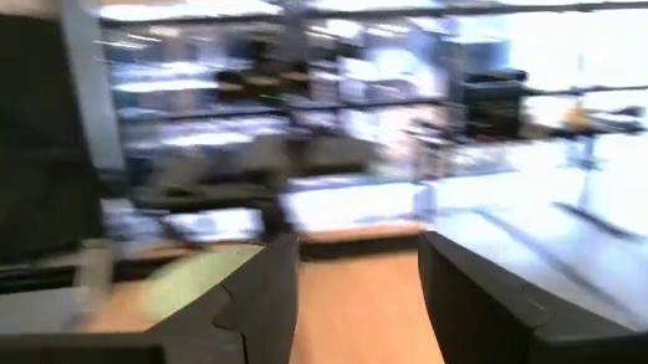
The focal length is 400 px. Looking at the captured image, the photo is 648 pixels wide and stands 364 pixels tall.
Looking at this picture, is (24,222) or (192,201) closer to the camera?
(192,201)

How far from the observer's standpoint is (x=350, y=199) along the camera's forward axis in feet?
11.896

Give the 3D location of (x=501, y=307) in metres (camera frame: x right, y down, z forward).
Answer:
(0.029, 0.020, 0.065)

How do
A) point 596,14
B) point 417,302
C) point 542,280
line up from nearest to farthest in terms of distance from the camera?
1. point 417,302
2. point 542,280
3. point 596,14

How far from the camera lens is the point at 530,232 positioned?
3.173 metres

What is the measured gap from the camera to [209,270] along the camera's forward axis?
1.665 ft

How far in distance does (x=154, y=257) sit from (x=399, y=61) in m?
3.506

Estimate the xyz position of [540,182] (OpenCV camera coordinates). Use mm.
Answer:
(2231, 0, 4136)

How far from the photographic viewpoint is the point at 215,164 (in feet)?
4.994

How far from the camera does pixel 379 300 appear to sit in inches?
30.44

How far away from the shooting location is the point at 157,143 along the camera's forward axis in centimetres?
371.9

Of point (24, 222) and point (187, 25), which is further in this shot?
point (187, 25)

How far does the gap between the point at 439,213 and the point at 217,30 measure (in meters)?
2.613

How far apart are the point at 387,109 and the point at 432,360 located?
137.56 inches

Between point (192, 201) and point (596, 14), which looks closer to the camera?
point (192, 201)

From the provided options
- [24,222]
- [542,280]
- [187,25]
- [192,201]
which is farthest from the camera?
[187,25]

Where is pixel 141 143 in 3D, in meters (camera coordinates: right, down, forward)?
(-1.677, -0.354, 3.689)

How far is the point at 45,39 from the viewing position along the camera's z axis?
9.452ft

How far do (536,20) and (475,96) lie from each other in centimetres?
218.2

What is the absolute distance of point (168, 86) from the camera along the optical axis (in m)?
3.650

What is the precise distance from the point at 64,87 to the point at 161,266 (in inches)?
105.03

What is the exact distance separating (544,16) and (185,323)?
480.1cm

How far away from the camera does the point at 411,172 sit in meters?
4.061
